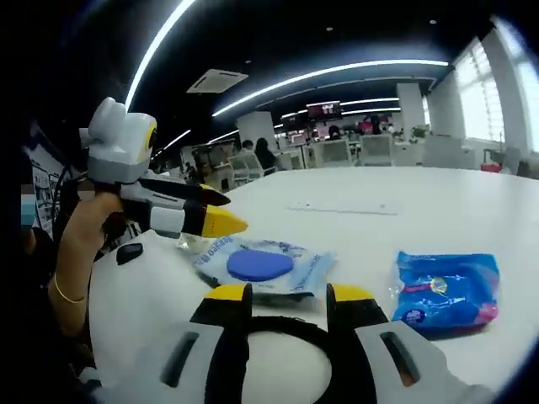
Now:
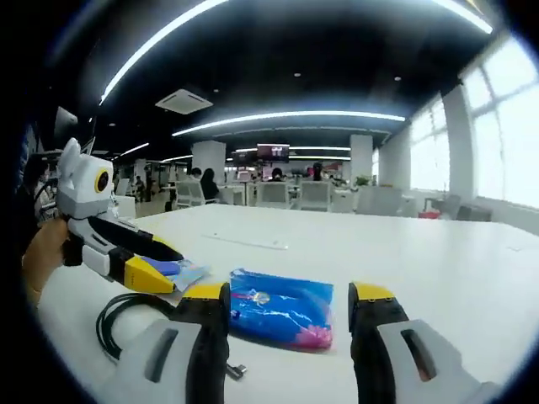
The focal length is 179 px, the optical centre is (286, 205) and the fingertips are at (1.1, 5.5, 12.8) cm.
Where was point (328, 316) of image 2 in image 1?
[497, 290]
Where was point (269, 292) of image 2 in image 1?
[441, 275]
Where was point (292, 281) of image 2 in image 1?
[463, 257]
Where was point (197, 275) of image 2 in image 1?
[325, 266]
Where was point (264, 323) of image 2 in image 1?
[449, 316]
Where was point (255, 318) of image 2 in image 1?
[441, 313]
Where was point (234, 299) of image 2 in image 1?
[408, 295]
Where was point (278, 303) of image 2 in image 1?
[455, 286]
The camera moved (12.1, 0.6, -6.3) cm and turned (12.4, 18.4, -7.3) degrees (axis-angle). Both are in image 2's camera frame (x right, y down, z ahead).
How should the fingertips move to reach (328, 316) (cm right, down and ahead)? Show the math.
Match in image 1: (497, 290)
Lens distortion: too large to triangulate
Depth ≈ 15.7 cm
Right of the camera ≈ 4.4 cm
Down from the camera ≈ 11.7 cm
From the fingertips = (right, down, depth) − fingertips = (4.4, 11.7, 15.7) − (1.1, 5.5, 12.8) = (3.3, 6.2, 2.9) cm
Between the fingers? no
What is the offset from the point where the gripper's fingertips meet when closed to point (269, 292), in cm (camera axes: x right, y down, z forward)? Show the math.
Match in image 1: (441, 275)
Lens distortion: too large to triangulate
Depth ≈ 19.4 cm
Right of the camera ≈ -2.0 cm
Down from the camera ≈ 10.3 cm
From the fingertips = (right, down, depth) − fingertips = (-2.0, 10.3, 19.4) − (1.1, 5.5, 12.8) = (-3.1, 4.8, 6.6) cm
Between the fingers? no
